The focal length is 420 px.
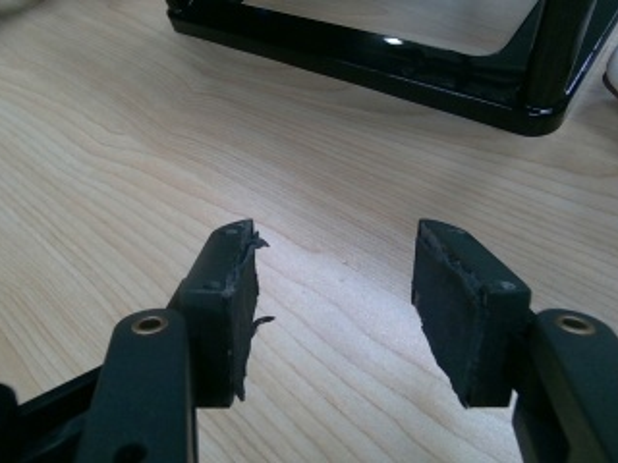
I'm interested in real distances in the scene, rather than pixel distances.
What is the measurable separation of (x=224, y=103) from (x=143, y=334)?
8.20 inches

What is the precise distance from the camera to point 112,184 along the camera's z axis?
23.8cm

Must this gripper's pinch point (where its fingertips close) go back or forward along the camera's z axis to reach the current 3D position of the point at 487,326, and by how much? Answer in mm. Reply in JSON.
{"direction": "back", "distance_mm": 41}

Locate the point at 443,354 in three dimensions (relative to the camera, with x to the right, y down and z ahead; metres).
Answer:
(0.028, 0.025, 0.087)

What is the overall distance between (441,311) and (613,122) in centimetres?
15.6

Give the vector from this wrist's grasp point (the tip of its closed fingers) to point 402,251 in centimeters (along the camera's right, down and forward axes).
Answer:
(3.2, 0.2, 6.3)

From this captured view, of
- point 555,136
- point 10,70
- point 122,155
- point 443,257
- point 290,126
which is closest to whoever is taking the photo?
point 443,257

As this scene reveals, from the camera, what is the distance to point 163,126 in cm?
25.4

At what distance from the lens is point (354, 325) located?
0.164 meters

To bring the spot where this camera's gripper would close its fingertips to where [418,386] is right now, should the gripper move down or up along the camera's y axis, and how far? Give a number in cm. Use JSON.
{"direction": "down", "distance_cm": 4.8}

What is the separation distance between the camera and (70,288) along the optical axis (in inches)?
8.12

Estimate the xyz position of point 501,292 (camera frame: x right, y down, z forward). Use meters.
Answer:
(0.032, 0.010, 0.070)

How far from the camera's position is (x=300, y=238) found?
7.50 inches

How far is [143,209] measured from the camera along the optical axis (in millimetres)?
222

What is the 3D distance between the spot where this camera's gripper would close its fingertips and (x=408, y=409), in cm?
6.9

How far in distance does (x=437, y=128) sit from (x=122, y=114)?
19.6 centimetres

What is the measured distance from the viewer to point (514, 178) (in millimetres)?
181

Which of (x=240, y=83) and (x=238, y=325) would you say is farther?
(x=240, y=83)

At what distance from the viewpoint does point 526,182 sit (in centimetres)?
17.9

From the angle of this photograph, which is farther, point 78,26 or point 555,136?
point 78,26

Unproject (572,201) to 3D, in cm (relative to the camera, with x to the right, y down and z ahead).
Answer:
(10.6, -1.2, 17.0)

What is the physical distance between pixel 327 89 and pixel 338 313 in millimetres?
132

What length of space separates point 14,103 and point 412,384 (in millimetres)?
339

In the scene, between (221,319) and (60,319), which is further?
(60,319)

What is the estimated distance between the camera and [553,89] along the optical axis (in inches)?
6.81

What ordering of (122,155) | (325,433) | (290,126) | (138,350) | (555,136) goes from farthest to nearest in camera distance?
(122,155) → (290,126) → (555,136) → (325,433) → (138,350)

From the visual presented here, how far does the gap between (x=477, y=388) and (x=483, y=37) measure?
21.2cm
